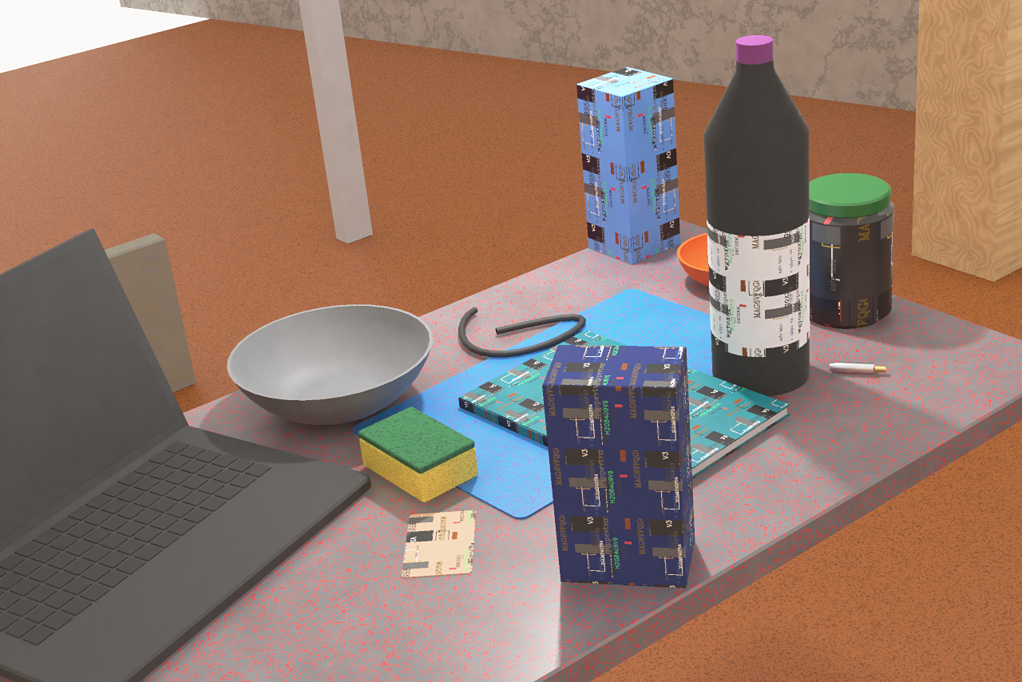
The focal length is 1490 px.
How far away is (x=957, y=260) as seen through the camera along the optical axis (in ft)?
10.685

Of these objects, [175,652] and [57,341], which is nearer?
[175,652]

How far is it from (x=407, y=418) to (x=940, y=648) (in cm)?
119.4

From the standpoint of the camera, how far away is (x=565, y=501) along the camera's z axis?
1.075 m

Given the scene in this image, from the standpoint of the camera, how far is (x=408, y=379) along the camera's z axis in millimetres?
1324

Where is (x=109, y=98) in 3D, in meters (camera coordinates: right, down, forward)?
(-1.370, -0.828, 5.091)

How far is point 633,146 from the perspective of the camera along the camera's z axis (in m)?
1.556

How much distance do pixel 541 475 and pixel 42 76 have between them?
15.286 ft

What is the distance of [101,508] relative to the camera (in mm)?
1239

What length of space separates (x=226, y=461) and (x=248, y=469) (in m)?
0.025

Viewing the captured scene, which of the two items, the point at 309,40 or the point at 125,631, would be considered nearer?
the point at 125,631

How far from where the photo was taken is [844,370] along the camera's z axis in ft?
4.420

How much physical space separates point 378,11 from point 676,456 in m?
4.561

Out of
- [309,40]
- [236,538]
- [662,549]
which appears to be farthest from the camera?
[309,40]

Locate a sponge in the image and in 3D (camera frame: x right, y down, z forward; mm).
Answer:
[418,454], at (-76, 93, 1224)

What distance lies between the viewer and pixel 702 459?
4.007ft

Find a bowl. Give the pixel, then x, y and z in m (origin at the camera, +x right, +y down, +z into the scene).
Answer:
(331, 362), at (-0.173, 0.020, 1.439)

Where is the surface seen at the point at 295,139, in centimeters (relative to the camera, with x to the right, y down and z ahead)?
(-65.4, -61.0, 451.3)

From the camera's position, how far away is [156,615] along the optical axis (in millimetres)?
1100
